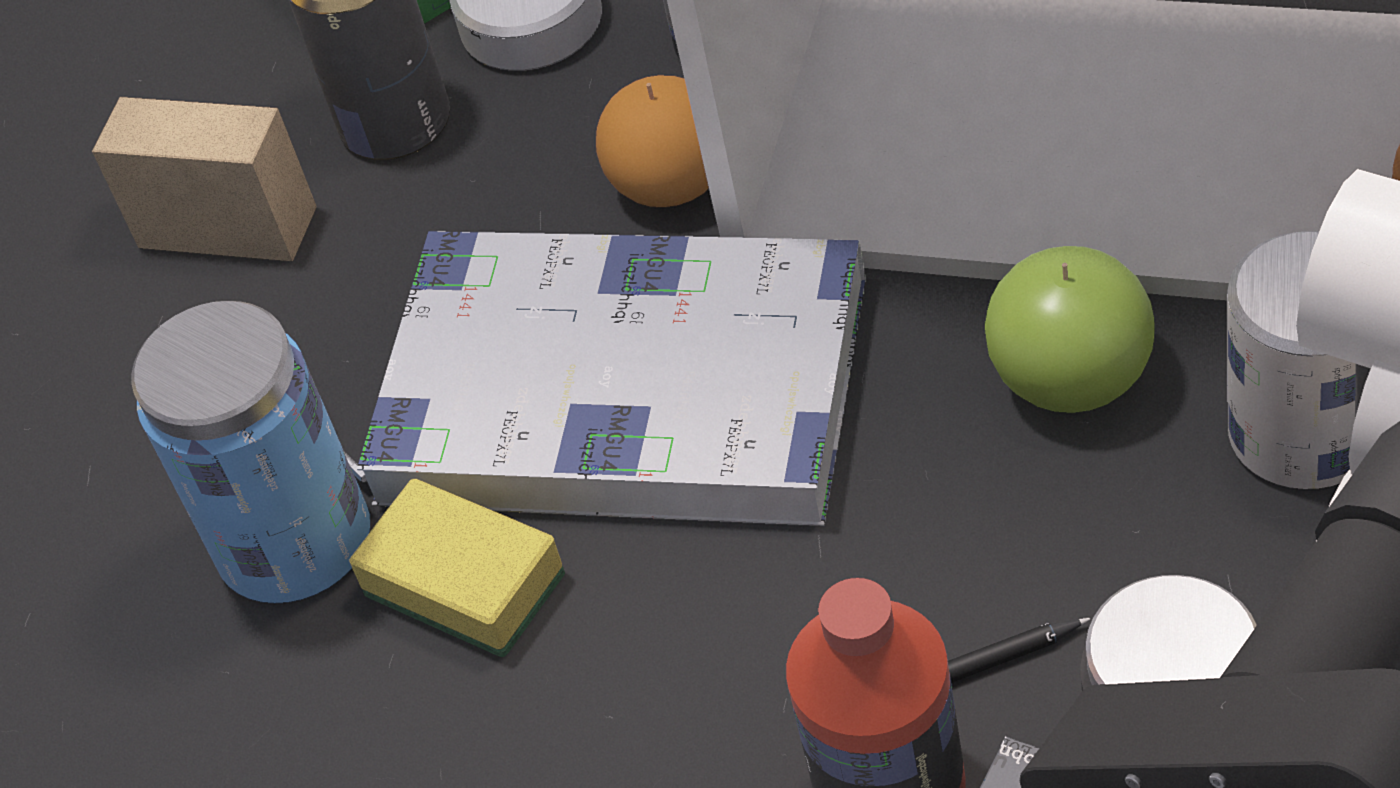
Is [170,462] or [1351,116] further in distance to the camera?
[1351,116]

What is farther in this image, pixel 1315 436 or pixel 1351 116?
pixel 1351 116

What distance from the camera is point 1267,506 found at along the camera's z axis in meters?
1.26

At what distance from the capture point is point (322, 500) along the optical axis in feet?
4.19

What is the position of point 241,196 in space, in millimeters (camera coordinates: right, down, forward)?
(-248, -107, 1430)

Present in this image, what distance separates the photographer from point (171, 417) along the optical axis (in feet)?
3.97

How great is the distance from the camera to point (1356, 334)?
2.757ft

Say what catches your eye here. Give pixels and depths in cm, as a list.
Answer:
- sponge (458, 567): 127.7 cm
- book (622, 375): 133.7 cm

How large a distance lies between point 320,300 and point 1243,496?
510 mm

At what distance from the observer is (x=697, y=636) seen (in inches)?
49.93

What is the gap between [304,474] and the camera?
1.26 m

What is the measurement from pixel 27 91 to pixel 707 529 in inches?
21.86

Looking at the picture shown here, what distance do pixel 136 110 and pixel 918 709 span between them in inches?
23.52

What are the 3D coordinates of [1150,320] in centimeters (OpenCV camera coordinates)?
(21.9, -3.6, 128.4)

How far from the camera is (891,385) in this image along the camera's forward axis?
1345 mm

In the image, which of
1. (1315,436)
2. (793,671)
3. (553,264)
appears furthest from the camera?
(553,264)

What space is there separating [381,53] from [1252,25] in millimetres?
475

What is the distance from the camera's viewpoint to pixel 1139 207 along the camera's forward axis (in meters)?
1.38
